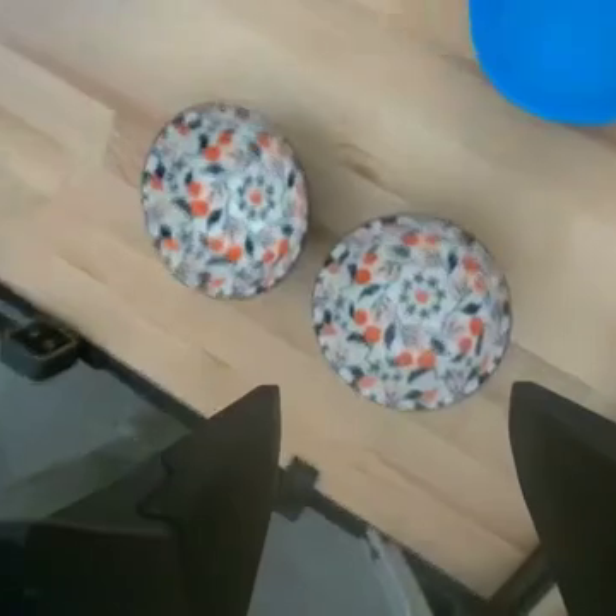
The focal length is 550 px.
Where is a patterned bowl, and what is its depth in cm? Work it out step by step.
Pixel: (411, 288)
Opposite edges: (313, 313), (509, 313)
Apparent span = 509 - 313 = 196 px
Physical span: about 11.6 cm
Distance from the camera = focal length * physical span / apparent span = 550 * 11.6 / 196 = 32.6 cm
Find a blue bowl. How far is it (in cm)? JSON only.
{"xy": [582, 59], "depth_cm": 30.4}
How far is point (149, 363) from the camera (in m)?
0.474
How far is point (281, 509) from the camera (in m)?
0.461
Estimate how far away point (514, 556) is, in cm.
41.7
